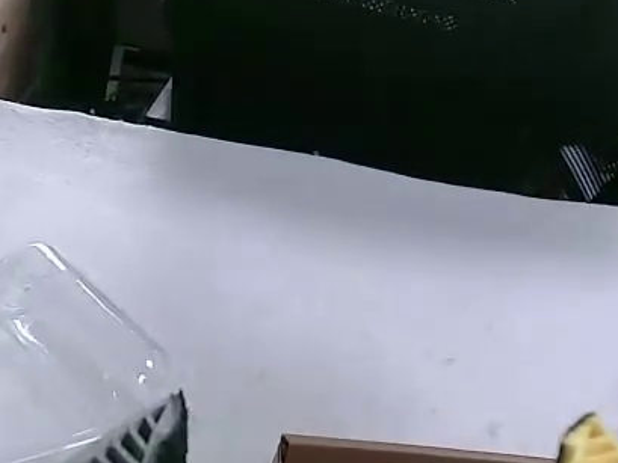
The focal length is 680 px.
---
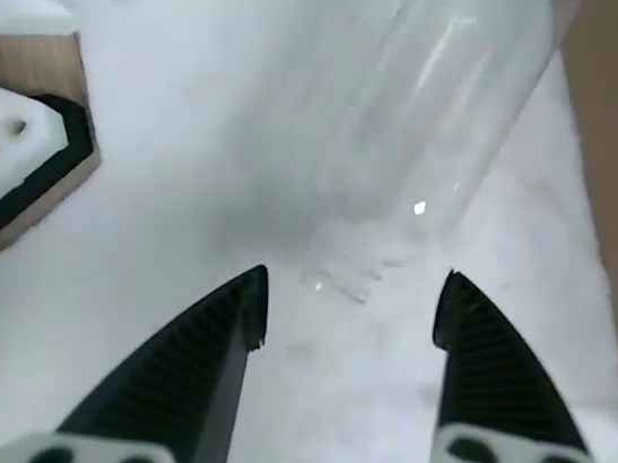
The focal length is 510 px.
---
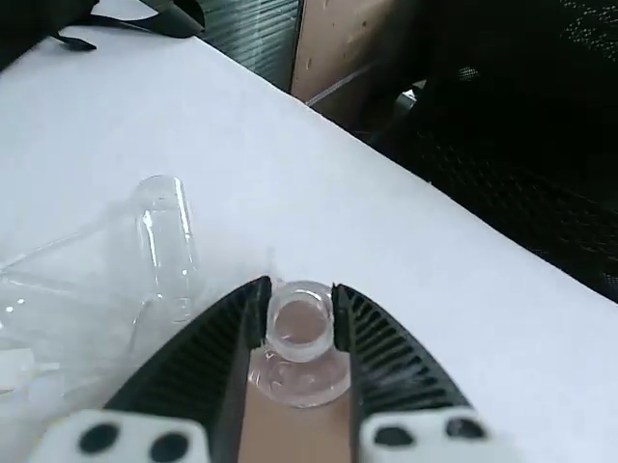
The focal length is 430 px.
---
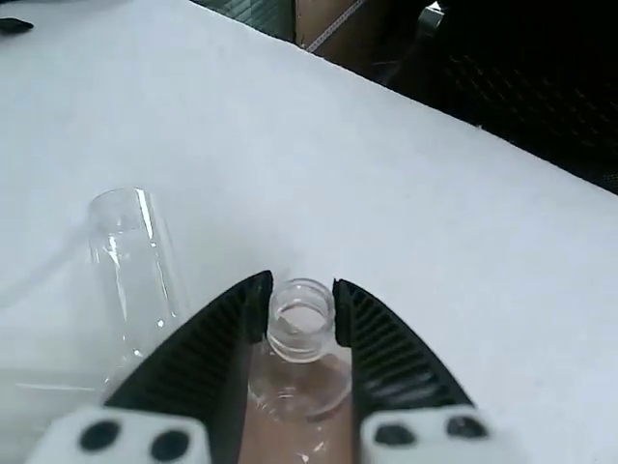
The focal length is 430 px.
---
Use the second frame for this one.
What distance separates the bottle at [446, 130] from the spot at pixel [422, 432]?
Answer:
Around 9.8 cm.
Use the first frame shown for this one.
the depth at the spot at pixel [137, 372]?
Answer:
That's 29.1 cm.
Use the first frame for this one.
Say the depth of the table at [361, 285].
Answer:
37.6 cm, roughly.
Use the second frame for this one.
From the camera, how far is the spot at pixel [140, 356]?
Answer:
The depth is 10.0 cm.
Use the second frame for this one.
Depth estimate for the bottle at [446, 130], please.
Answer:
16.7 cm from the camera.
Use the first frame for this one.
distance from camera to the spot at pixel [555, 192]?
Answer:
Around 62.3 cm.
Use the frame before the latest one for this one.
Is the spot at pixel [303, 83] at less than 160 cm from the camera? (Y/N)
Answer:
Y
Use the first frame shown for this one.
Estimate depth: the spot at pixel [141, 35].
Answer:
That's 151.6 cm.
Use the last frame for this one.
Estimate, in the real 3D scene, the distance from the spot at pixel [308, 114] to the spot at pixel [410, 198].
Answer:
Straight line: 9.9 cm.
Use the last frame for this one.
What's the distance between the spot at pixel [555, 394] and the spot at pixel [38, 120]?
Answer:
About 37.0 cm.
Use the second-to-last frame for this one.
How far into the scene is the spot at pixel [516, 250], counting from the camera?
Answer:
It's about 38.4 cm away.
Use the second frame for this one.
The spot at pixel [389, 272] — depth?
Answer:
I'd say 16.4 cm.
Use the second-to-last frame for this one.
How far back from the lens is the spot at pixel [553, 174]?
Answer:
The depth is 45.1 cm.
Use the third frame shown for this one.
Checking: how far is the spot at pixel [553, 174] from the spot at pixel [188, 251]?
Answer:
Best guess: 37.0 cm.
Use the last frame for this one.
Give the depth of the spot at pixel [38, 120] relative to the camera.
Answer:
About 31.1 cm from the camera.
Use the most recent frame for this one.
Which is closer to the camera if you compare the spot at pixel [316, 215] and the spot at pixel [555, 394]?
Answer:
The spot at pixel [555, 394] is closest.
